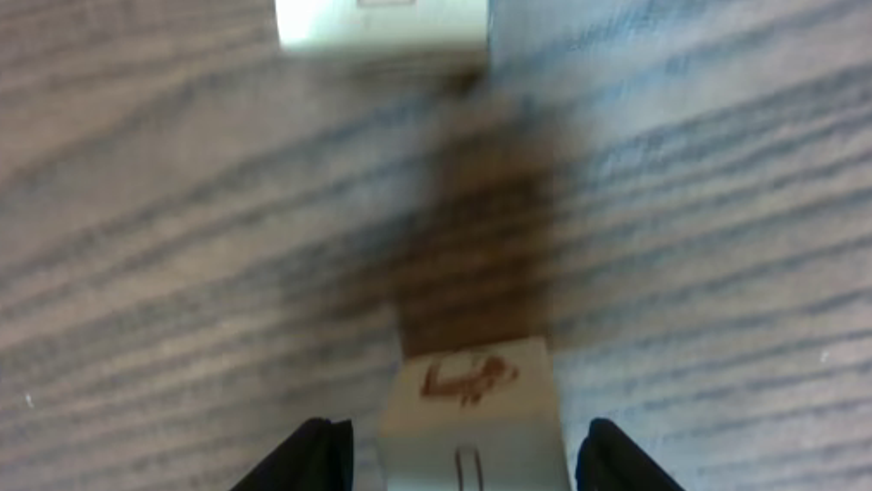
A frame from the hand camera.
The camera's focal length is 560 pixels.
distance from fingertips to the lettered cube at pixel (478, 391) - 1.2 cm
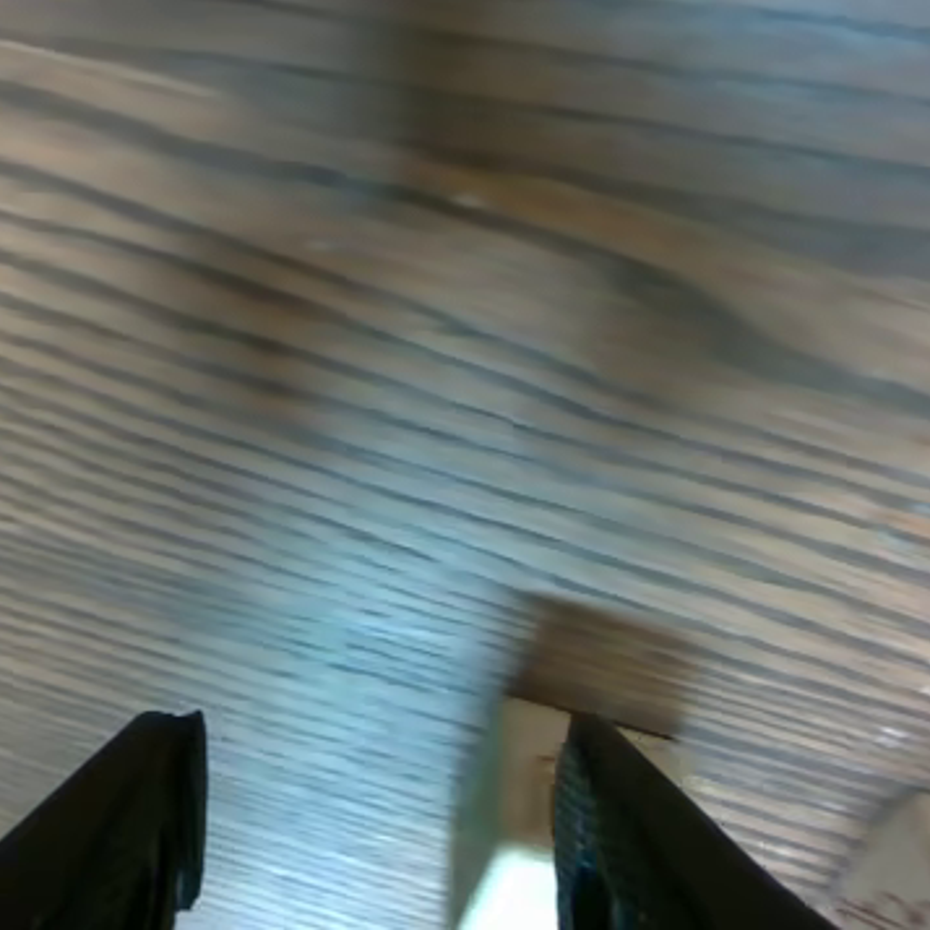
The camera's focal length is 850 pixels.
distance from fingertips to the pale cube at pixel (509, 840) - 3.2 cm
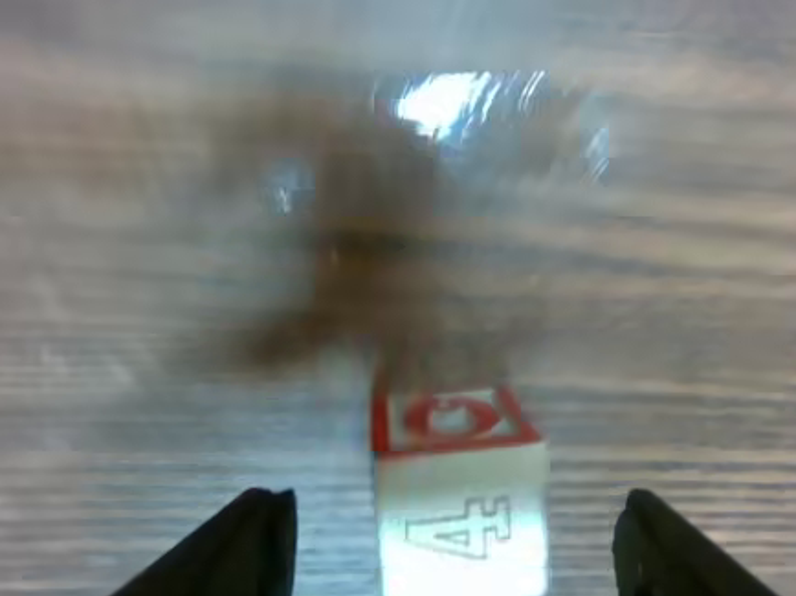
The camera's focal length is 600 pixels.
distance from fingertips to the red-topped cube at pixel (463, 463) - 1.1 cm
